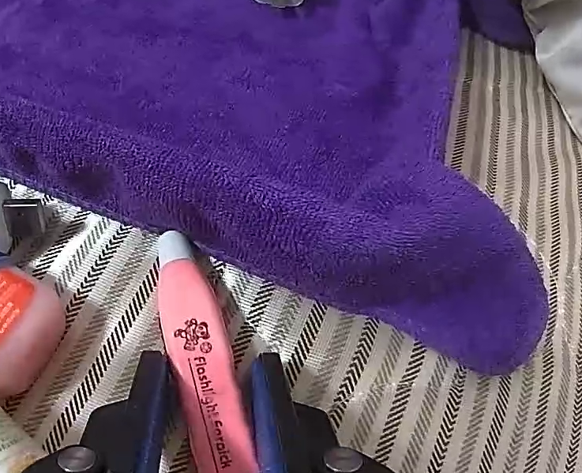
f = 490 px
What is the distance between the camera and the spot at pixel x=155, y=411 (centimetres)? 9.1 centimeters
I wonder if the spot at pixel x=220, y=147 is further away from the camera than the spot at pixel x=562, y=45. no
Checking: how far is the spot at pixel x=64, y=394 from my camera right now (centimetres)? 11.2 centimeters
